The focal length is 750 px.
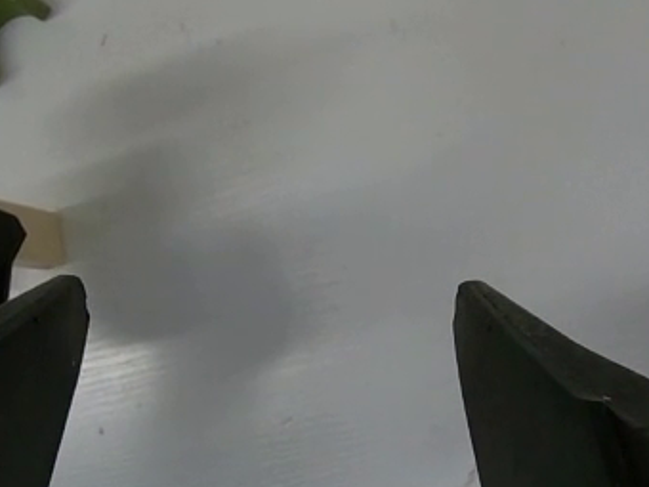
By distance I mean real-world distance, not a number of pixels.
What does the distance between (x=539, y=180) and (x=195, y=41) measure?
193 millimetres

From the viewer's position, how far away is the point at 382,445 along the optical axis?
36.2 centimetres

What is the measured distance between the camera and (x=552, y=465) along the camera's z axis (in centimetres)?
9.6

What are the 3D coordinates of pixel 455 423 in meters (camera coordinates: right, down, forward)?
(0.061, 0.083, 0.357)

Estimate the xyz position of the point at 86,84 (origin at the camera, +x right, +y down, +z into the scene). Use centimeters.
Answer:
(-13.2, -8.8, 40.6)

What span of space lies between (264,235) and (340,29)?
0.372ft

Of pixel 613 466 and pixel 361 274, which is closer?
pixel 613 466

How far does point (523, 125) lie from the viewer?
1.191ft

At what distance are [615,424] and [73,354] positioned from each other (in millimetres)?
101

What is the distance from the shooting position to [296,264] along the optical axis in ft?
1.236

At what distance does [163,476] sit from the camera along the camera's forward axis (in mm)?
379

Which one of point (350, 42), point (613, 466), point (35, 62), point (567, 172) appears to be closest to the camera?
point (613, 466)

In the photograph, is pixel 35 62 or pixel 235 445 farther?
pixel 35 62

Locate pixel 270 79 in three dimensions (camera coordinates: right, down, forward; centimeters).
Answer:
(-2.9, -8.6, 38.8)

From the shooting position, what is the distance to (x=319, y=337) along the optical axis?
1.219 ft

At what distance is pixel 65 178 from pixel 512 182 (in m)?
0.235

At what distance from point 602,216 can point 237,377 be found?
0.191 m

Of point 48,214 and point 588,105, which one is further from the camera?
point 48,214

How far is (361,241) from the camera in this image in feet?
1.220

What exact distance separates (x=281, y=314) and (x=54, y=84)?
0.182 m

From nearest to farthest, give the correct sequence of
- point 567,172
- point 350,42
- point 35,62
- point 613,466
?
point 613,466 → point 567,172 → point 350,42 → point 35,62

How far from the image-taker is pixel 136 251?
39.2 centimetres

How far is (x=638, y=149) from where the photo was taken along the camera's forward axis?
35.3 centimetres
